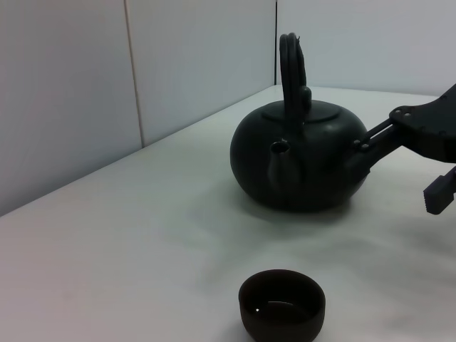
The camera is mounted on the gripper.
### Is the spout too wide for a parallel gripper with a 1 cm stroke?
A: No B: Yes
B

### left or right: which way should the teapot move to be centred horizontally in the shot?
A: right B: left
B

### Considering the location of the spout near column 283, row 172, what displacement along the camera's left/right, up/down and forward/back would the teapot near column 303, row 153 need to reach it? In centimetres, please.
Left: 1.5 cm; down: 1.5 cm; forward: 0.3 cm.

